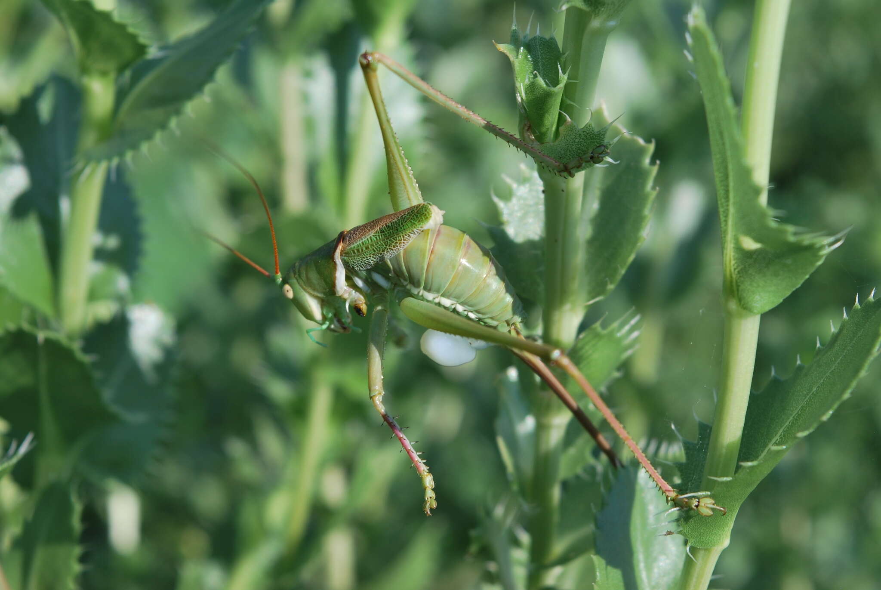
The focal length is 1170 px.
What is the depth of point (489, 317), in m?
0.170
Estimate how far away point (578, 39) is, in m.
0.141
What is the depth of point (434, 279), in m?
0.173
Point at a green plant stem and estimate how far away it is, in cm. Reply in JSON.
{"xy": [564, 282], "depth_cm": 15.5}
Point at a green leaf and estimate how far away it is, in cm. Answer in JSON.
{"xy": [738, 199], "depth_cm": 13.0}
